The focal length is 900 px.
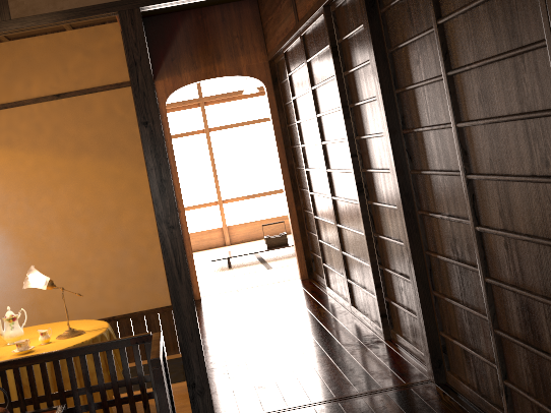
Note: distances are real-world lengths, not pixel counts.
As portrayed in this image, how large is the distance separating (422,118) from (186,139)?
500 inches

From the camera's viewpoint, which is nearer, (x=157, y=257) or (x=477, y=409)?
(x=477, y=409)

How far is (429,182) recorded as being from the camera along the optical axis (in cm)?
407

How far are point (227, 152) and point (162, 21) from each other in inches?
338

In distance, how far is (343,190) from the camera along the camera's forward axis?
19.4ft

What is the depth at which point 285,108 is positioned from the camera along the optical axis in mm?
8107

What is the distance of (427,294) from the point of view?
4.37 metres

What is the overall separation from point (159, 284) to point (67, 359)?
3.95m

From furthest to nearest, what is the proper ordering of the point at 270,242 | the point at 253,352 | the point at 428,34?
the point at 270,242, the point at 253,352, the point at 428,34

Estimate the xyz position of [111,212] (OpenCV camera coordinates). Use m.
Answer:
(-1.47, 0.05, 8.02)

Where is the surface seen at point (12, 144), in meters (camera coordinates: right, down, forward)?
(-2.34, -0.55, 7.88)

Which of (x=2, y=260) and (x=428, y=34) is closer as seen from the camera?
(x=428, y=34)

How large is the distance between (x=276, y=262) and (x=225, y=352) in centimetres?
393

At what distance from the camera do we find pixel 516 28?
2.69m

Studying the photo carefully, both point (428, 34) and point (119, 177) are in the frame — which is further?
point (119, 177)

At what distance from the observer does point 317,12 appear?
548 centimetres

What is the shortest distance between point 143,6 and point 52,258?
430 centimetres

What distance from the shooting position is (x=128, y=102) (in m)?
7.99

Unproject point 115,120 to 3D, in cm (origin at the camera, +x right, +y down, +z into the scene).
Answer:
(-144, -77, 798)

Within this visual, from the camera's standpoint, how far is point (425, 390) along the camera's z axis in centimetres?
432

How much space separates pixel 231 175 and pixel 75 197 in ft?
28.4

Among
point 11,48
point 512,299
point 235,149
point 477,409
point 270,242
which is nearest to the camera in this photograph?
point 512,299

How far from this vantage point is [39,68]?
25.9 ft
